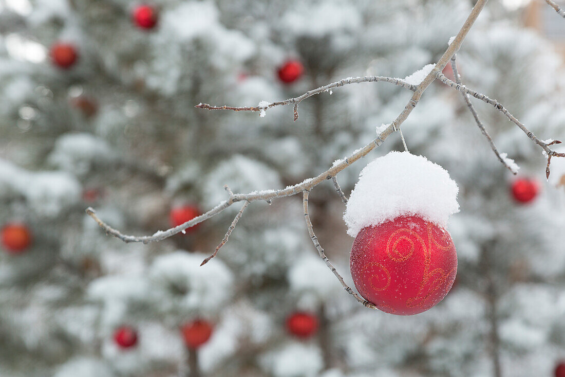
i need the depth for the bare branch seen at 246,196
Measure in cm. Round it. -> 42 cm.
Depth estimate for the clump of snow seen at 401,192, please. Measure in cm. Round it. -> 45 cm.
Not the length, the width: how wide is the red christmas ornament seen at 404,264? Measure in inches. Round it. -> 3 in.
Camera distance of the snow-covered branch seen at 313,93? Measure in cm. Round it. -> 41 cm.
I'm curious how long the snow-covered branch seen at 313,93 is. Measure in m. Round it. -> 0.14 m.
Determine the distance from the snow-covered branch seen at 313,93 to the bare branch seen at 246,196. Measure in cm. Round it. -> 8 cm.
